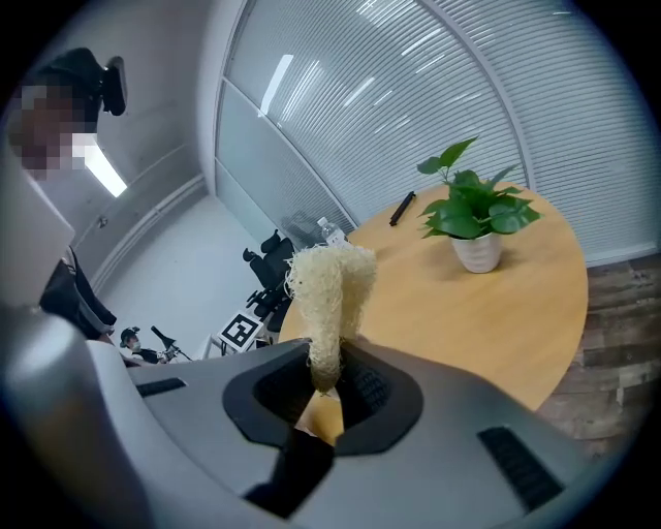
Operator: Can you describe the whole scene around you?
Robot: This is a wide, fisheye view of an indoor room with glass partitions, striped blinds and a wood-look floor. A light wooden table with a few items on it stands ahead, and dark chairs are visible further back. Someone is partly in view on the left, and a gripper fills the lower part of the picture.
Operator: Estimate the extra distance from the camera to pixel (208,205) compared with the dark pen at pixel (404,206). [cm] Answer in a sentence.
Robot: Pixel (208,205) is more remote from the camera than the dark pen at pixel (404,206) by 185.6 cm.
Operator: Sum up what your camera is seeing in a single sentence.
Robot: A gripper is holding a pale, fibrous piece of material in front of a light wooden table in an office-like room.
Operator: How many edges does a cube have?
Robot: A cube has 12 edges.
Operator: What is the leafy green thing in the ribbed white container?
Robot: It is a potted plant.
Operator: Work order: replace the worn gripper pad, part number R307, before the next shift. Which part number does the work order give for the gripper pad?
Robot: The work order gives part number R307.
